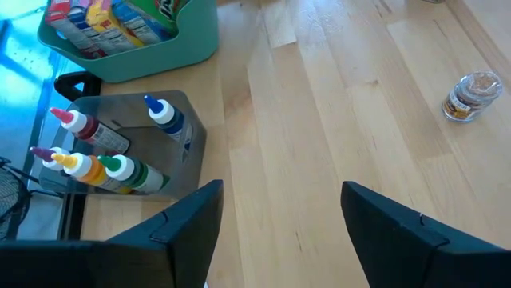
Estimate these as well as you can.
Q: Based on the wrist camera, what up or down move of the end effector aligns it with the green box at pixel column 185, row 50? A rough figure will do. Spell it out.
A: Fifty-nine millimetres up
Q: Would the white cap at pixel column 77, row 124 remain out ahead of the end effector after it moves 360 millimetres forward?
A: No
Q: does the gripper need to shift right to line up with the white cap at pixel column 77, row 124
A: No
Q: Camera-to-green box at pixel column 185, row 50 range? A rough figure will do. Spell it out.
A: Four hundred thirty millimetres
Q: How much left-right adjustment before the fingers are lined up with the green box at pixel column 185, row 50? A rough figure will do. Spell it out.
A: One hundred thirty-two millimetres left
